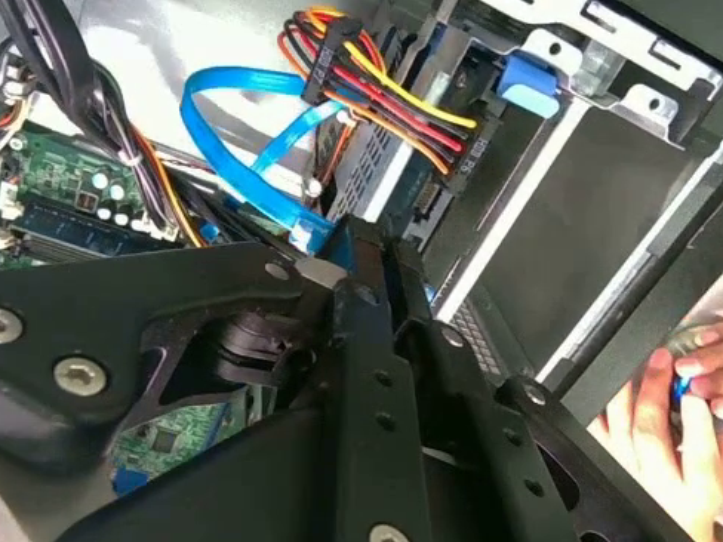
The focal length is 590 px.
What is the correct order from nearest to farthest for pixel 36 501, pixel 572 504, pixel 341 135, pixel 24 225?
1. pixel 36 501
2. pixel 572 504
3. pixel 341 135
4. pixel 24 225

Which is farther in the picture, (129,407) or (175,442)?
(175,442)

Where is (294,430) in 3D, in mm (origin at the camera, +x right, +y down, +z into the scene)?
(-9, 22, 82)

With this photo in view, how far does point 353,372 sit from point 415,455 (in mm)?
16

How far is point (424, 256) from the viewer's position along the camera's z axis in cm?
19.4

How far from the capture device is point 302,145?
319 mm

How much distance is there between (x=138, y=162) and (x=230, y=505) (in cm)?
20.8

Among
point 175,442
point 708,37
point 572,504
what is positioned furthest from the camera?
point 175,442

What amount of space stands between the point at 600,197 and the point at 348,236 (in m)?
0.138

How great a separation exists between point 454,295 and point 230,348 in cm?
10.9

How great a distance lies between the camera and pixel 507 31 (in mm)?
164

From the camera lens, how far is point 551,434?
0.110m

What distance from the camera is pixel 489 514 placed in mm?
79

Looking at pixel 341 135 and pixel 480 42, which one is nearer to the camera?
pixel 480 42

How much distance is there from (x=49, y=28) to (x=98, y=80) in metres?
0.055

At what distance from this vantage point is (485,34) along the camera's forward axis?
16.8cm

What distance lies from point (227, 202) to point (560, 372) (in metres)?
0.165

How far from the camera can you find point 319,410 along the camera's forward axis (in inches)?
3.40

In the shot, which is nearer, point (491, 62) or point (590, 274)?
point (491, 62)

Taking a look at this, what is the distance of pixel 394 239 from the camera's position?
15.9 cm

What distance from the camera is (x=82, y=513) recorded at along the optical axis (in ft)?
0.206

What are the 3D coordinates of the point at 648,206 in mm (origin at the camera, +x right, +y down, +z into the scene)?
(98, -22, 205)

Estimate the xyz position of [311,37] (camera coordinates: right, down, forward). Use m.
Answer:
(-0.014, -0.067, 0.170)
